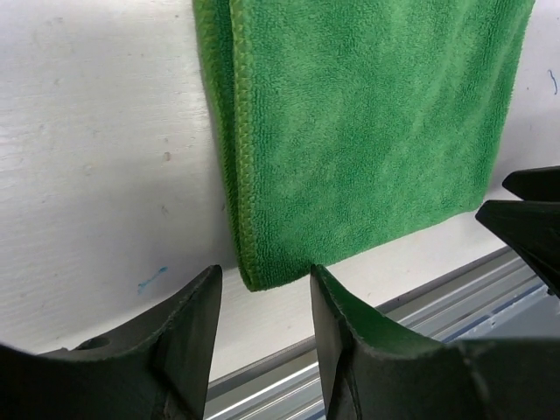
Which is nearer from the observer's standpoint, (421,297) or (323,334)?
(323,334)

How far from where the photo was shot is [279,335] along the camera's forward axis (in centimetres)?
19.8

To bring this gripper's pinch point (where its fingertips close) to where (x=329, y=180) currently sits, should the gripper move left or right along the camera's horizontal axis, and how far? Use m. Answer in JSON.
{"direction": "right", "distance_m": 0.027}

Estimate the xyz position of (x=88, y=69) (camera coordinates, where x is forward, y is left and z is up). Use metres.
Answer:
(0.100, 0.058, 0.042)

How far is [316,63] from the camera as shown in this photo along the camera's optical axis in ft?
0.402

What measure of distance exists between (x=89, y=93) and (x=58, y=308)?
8.2cm

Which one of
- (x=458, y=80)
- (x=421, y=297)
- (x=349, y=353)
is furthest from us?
(x=421, y=297)

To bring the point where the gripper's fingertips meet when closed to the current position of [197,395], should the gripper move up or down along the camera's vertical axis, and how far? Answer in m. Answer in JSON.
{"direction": "down", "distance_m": 0.028}

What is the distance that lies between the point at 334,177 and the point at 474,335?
28.2 centimetres

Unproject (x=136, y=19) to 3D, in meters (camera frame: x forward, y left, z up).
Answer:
(0.100, 0.044, 0.057)

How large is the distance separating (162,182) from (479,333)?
346 millimetres

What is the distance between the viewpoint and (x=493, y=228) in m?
0.194

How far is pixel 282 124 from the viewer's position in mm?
125

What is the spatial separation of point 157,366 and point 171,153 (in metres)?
0.077

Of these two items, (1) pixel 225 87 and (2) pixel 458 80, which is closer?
(1) pixel 225 87

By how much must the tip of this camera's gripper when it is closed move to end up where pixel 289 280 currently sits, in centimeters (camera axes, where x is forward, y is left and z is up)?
(1.1, -1.0, -0.7)

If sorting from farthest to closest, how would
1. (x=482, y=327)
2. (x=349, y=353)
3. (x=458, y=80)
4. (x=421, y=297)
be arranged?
(x=482, y=327) > (x=421, y=297) > (x=458, y=80) > (x=349, y=353)

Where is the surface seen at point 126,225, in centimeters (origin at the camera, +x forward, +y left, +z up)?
(12.6, 5.9, -0.5)

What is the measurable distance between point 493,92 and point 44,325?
0.229 m

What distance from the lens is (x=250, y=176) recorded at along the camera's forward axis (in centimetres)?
12.7

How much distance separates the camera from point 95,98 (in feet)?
0.341

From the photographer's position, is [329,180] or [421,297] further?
[421,297]

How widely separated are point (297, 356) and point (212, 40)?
18.5cm

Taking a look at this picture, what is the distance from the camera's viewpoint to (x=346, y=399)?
2.78 inches

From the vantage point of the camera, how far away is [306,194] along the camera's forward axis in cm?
14.5

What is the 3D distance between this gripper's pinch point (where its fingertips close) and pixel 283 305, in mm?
48

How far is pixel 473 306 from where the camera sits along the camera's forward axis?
30.7 centimetres
